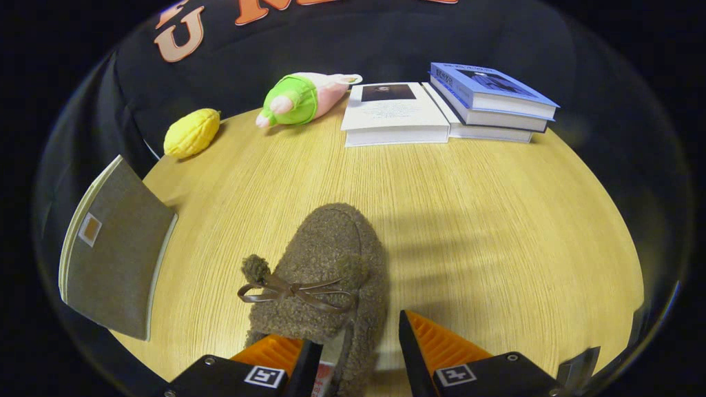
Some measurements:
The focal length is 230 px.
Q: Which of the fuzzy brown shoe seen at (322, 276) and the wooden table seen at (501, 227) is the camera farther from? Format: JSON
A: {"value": "wooden table"}
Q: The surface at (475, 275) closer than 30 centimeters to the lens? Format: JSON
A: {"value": true}
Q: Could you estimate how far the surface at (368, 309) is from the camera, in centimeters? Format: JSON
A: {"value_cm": 13.4}
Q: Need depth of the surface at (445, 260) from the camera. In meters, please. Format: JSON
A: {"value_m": 0.197}
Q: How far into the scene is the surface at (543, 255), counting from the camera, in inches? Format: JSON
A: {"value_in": 6.9}
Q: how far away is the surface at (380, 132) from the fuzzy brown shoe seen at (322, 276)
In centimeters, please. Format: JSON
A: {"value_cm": 26.3}
